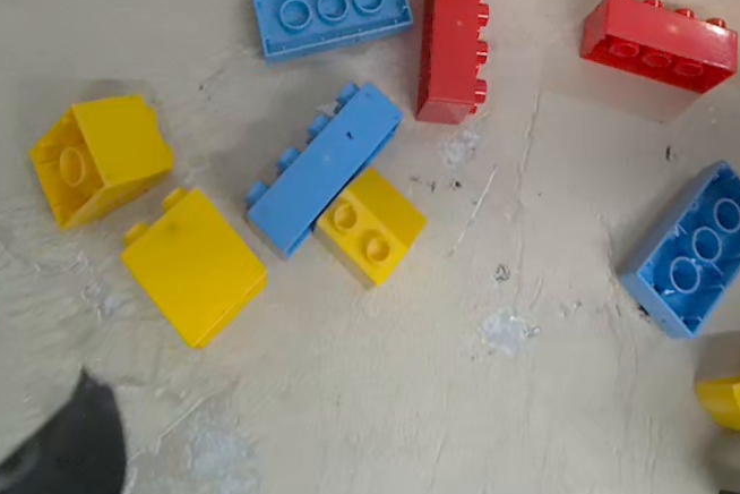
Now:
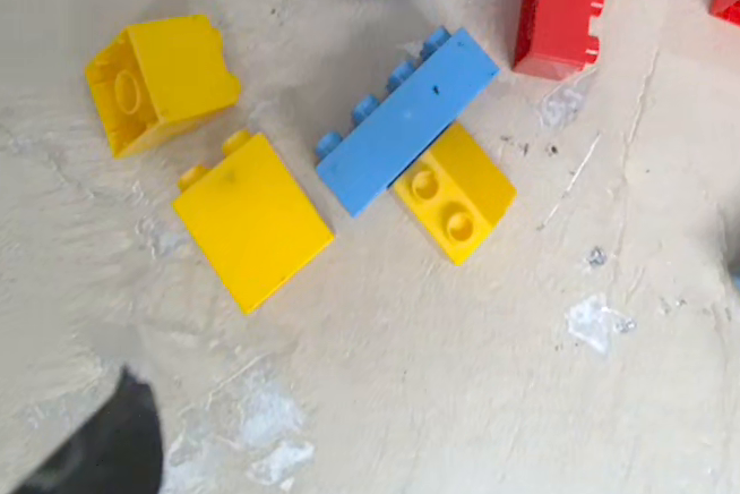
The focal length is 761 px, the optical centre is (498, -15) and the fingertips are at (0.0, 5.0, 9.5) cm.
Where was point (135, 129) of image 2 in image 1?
[79, 199]
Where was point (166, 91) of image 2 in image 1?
[110, 159]
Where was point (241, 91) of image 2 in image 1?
[175, 159]
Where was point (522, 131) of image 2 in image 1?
[429, 171]
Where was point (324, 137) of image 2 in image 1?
[253, 186]
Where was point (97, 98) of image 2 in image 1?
[43, 177]
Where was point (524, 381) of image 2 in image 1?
[446, 390]
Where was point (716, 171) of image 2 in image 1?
[597, 189]
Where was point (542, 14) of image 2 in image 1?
[436, 66]
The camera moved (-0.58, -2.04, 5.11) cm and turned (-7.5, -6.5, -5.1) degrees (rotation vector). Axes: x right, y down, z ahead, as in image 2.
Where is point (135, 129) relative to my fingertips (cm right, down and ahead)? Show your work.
In image 1: (79, 199)
Lens distortion: small
Corrected for the turn = (79, 199) rotated by (7.5, 6.5, 5.1) degrees = (182, 55)
Disparity in y = 55 - 129 = -74 px
Pixels from centre = 55 - (-15) = 70 px
Depth = (focal length · move down - pixels from centre · move ahead) / disparity = (761 · (-2.04) - 70 · 5.11) / (-74) = (-1552.44 - 357.7) / (-74) = -1910.14 / (-74) = 25.8 cm
Right of the camera ≈ -12.3 cm
Down from the camera ≈ 4.6 cm
Offset = (right, down, depth) - fingertips = (-12.3, 4.6, 25.8) - (0.0, 5.0, 9.5) = (-12.3, -0.4, 16.3) cm
Would the fingertips close on that exact spot? no
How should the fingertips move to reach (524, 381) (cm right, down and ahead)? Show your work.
In image 1: (446, 390)
Lens distortion: small
Corrected for the turn = (446, 390) rotated by (7.5, 6.5, 5.1) degrees = (504, 267)
Disparity in y = 267 - 381 = -114 px
Pixels from centre = 267 - (-15) = 282 px
Depth = (focal length · move down - pixels from centre · move ahead) / disparity = (761 · (-2.04) - 282 · 5.11) / (-114) = (-1552.44 - 1441.02) / (-114) = -2993.46 / (-114) = 26.3 cm
Right of the camera ≈ 0.9 cm
Down from the camera ≈ 12.8 cm
Offset = (right, down, depth) - fingertips = (0.9, 12.8, 26.3) - (0.0, 5.0, 9.5) = (0.9, 7.8, 16.8) cm
Would the fingertips close on that exact spot? no
